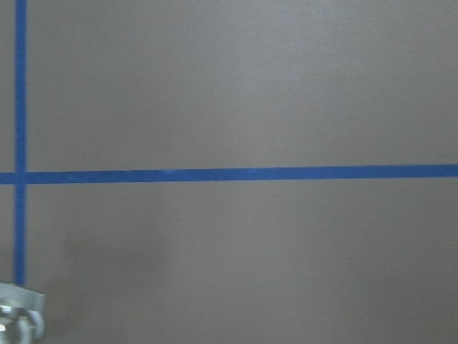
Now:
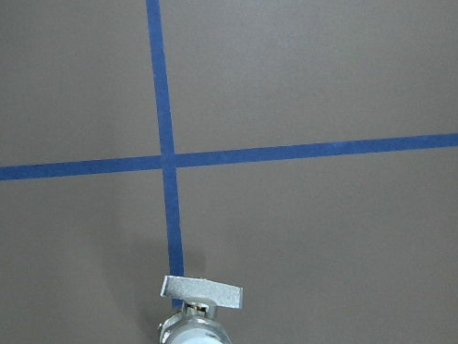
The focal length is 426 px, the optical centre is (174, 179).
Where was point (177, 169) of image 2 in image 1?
[27, 185]
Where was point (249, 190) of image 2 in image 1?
[87, 207]
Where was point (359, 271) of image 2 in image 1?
[177, 287]
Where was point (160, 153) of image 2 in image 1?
[13, 170]
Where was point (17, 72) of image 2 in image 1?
out of view
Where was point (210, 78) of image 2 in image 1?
[64, 106]
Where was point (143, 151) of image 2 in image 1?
[0, 168]
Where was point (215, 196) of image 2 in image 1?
[57, 211]
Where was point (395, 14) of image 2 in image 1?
[238, 53]
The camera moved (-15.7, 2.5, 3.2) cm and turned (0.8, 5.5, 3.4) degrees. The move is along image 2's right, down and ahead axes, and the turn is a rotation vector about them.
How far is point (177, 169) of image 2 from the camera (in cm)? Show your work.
Same point in image 1: (27, 185)
Lens distortion: small
Without the rotation = (27, 185) rotated by (-0.8, -5.5, -3.4) degrees = (-20, 202)
Shift in x = -20 − 177 = -197 px
Pixels from centre = -20 − 174 = -194 px
Depth = (focal length × move right − pixels from centre × move ahead) ÷ shift = (426 × (-15.7) − (-194) × 3.2) ÷ (-197) = (-6688.2 − (-620.8)) ÷ (-197) = -6067.4 ÷ (-197) = 30.8 cm
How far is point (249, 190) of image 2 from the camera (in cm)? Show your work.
Same point in image 1: (87, 207)
Lens distortion: small
Without the rotation = (87, 207) rotated by (-0.8, -5.5, -3.4) degrees = (45, 220)
Shift in x = 45 − 249 = -204 px
Pixels from centre = 45 − 174 = -129 px
Depth = (focal length × move right − pixels from centre × move ahead) ÷ shift = (426 × (-15.7) − (-129) × 3.2) ÷ (-204) = (-6688.2 − (-412.8)) ÷ (-204) = -6275.4 ÷ (-204) = 30.8 cm
